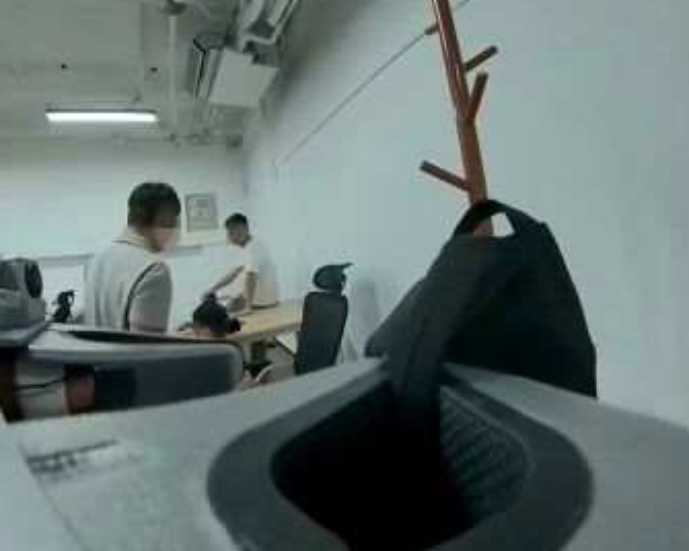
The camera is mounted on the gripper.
### Please verify whether the lens is less than 220 mm from the rack at (459,95). Return a boolean.
false

### Taking depth into account, what's the distance between the rack at (459,95) and the spot at pixel (541,31)?
638 mm

### In this image, which is closer: the spot at pixel (330,81) or the spot at pixel (274,128)?
the spot at pixel (330,81)

### Ranking the spot at pixel (558,155) and the spot at pixel (251,301) by distance from the camera, which comes out farther?
the spot at pixel (251,301)

### dist the spot at pixel (251,301) to the spot at pixel (447,198)?
2106 mm

